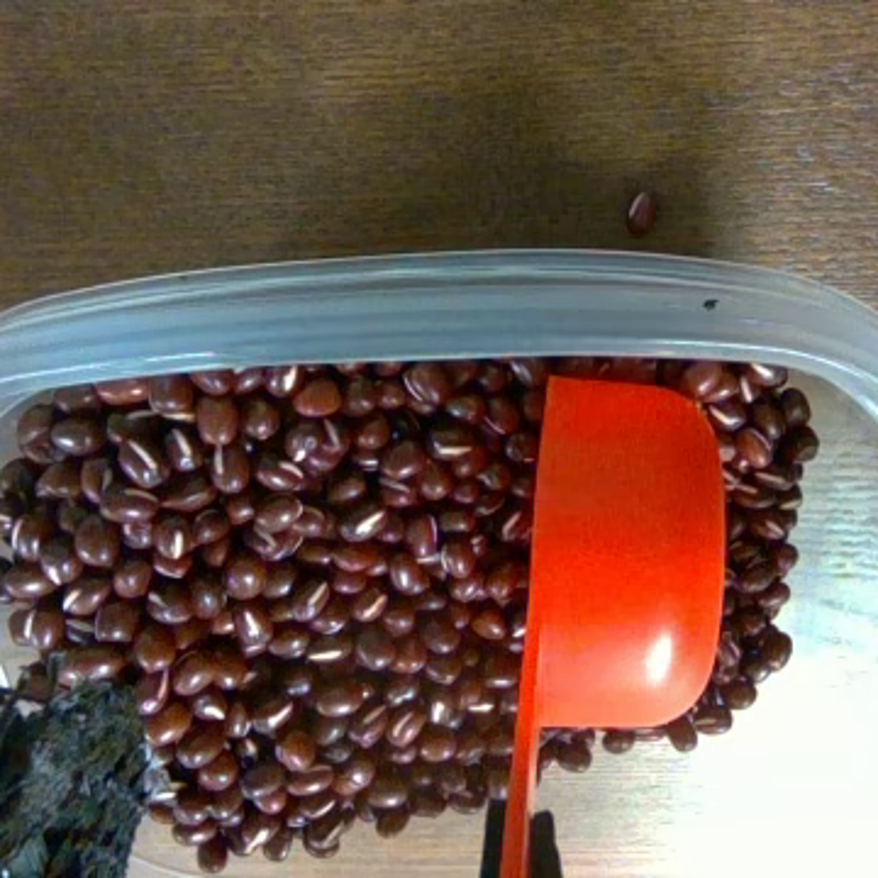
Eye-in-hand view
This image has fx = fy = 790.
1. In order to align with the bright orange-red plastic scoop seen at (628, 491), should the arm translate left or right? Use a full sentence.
To bring the tool in line with the bright orange-red plastic scoop seen at (628, 491), nudge it right.
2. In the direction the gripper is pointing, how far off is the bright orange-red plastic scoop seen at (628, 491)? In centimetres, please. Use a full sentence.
The approach depth from the fingertips to the bright orange-red plastic scoop seen at (628, 491) is about 2.8 centimetres.
